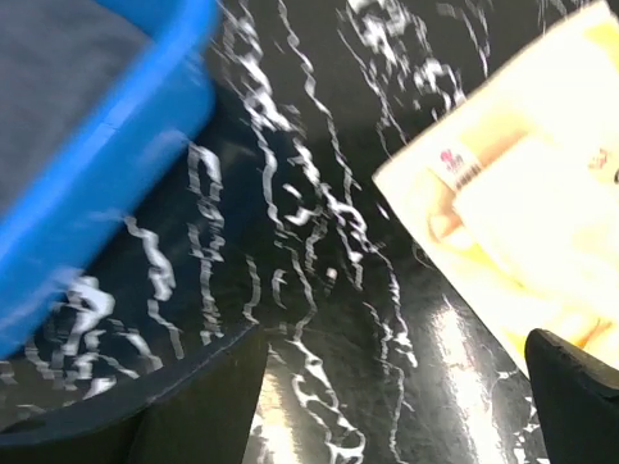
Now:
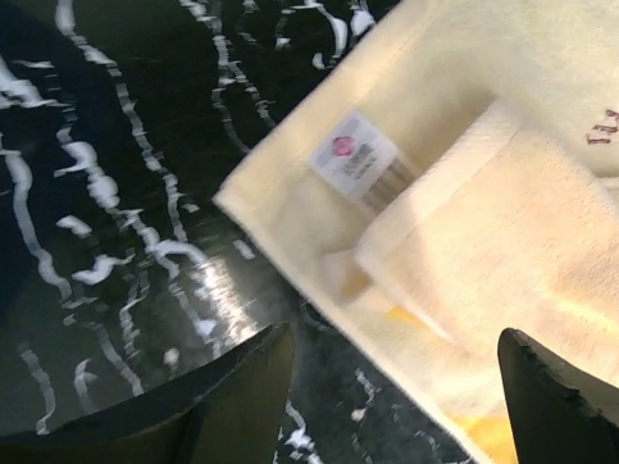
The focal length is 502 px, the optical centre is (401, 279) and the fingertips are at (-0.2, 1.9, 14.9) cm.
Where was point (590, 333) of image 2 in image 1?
[599, 275]
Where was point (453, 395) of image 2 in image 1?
[507, 318]
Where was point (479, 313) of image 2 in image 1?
[526, 254]
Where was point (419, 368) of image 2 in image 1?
[485, 295]
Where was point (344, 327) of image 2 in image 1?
[437, 264]
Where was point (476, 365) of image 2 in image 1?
[525, 295]
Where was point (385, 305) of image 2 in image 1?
[465, 244]
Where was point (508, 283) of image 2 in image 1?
[543, 237]
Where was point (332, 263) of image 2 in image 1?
[434, 220]
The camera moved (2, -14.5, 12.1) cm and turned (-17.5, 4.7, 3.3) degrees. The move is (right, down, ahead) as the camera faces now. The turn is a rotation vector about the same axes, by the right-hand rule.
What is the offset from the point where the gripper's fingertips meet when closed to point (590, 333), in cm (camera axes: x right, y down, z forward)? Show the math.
In image 1: (599, 275)
Lens distortion: small
Without the rotation = (599, 275) rotated by (17.5, -4.7, -3.3) degrees = (557, 108)
Parallax in y = 108 − 333 = -225 px
Pixels from centre = 108 − 279 = -171 px
Depth = (focal length × move down − pixels from centre × move ahead) ÷ parallax = (502 × (-14.5) − (-171) × 12.1) ÷ (-225) = (-7279 − (-2069.1)) ÷ (-225) = -5209.9 ÷ (-225) = 23.2 cm
Right of the camera = (x − centre x) × depth ÷ focal length = (590 − 401) × 23.2 ÷ 502 = 8.7 cm
Down from the camera = (y − centre y) × depth ÷ focal length = (333 − 279) × 23.2 ÷ 502 = 2.5 cm
From the fingertips = (right, down, depth) − fingertips = (8.7, 2.5, 23.2) − (-0.2, 1.9, 14.9) = (8.9, 0.6, 8.3) cm
Between the fingers? no
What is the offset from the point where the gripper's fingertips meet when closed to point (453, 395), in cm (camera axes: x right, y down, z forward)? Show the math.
In image 1: (507, 318)
Lens distortion: small
Without the rotation = (507, 318) rotated by (17.5, -4.7, -3.3) degrees = (464, 158)
Parallax in y = 158 − 395 = -237 px
Pixels from centre = 158 − 279 = -121 px
Depth = (focal length × move down − pixels from centre × move ahead) ÷ parallax = (502 × (-14.5) − (-121) × 12.1) ÷ (-237) = (-7279 − (-1464.1)) ÷ (-237) = -5814.9 ÷ (-237) = 24.5 cm
Right of the camera = (x − centre x) × depth ÷ focal length = (453 − 401) × 24.5 ÷ 502 = 2.5 cm
Down from the camera = (y − centre y) × depth ÷ focal length = (395 − 279) × 24.5 ÷ 502 = 5.7 cm
From the fingertips = (right, down, depth) − fingertips = (2.5, 5.7, 24.5) − (-0.2, 1.9, 14.9) = (2.7, 3.8, 9.6) cm
Between the fingers? no
